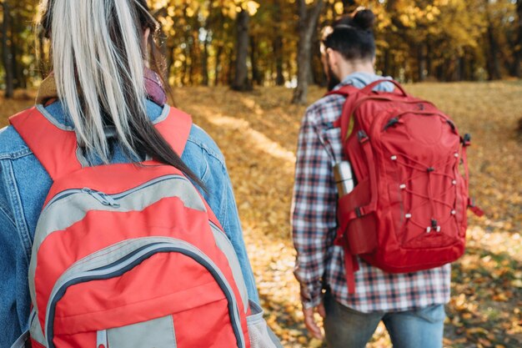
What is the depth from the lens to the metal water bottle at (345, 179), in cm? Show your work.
Opposite edges: (340, 161), (347, 194)
True size across the view ≈ 14.2 cm
Apparent size = √((347 − 340)² + (194 − 161)²) = 34 px
Focal length ≈ 470 px
Depth = focal length × true size ÷ apparent size = 470 × 14.2 ÷ 34 = 196.3 cm
